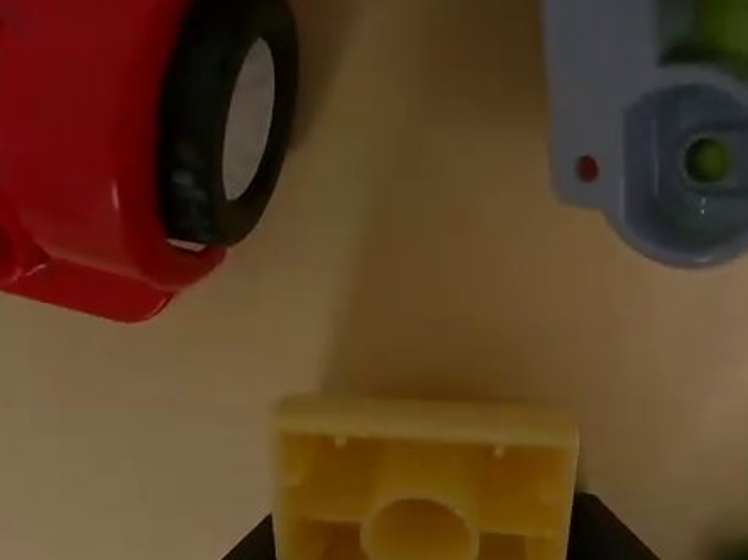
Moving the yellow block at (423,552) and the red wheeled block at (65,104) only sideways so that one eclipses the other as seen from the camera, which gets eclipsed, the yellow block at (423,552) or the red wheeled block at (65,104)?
the yellow block
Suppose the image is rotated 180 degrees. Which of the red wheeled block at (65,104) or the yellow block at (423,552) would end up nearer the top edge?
the yellow block
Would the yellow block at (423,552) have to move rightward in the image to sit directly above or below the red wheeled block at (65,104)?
no
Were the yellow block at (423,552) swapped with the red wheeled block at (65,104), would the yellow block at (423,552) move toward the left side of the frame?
yes
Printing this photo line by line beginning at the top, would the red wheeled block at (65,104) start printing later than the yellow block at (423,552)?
no
